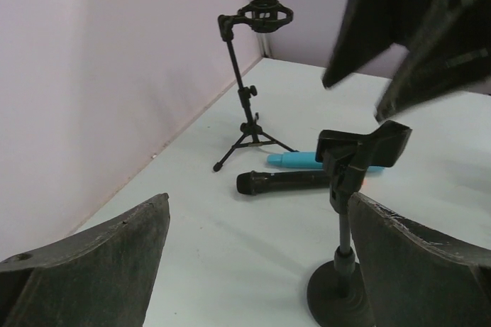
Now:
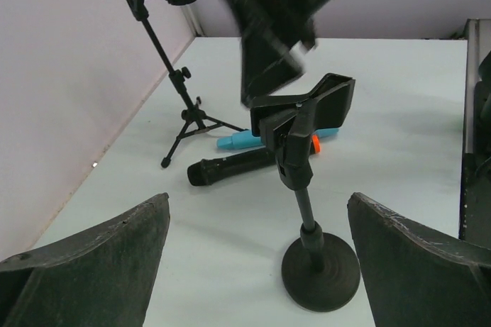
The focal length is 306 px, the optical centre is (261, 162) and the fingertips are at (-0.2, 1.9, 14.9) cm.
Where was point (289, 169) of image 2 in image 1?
[340, 194]
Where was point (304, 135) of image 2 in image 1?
[361, 169]
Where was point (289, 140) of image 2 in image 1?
[347, 170]
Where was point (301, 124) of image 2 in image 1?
[359, 159]
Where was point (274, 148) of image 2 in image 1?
[332, 174]
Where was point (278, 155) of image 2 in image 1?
[333, 181]
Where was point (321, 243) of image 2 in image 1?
[352, 269]
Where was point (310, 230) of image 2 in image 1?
[344, 254]
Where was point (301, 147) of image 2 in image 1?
[356, 178]
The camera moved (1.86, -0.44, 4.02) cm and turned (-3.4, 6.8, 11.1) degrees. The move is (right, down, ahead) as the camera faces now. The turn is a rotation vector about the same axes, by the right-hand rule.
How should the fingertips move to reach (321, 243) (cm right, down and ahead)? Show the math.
In image 1: (352, 269)
Lens distortion: small
Without the rotation = (352, 269) rotated by (3.4, -6.8, -11.1) degrees = (329, 231)
Disparity in y = 231 − 243 = -12 px
Pixels from centre = 231 − 162 = 69 px
Depth = (focal length × move down − pixels from centre × move ahead) / disparity = (306 × (-0.44) − 69 × 4.02) / (-12) = (-134.64 − 277.38) / (-12) = -412.02 / (-12) = 34.3 cm
Right of the camera = (x − centre x) × depth / focal length = (321 − 261) × 34.3 / 306 = 6.7 cm
Down from the camera = (y − centre y) × depth / focal length = (243 − 162) × 34.3 / 306 = 9.1 cm
From the fingertips = (right, down, depth) − fingertips = (6.7, 9.1, 34.3) − (-0.2, 1.9, 14.9) = (6.9, 7.2, 19.4) cm
Between the fingers? no
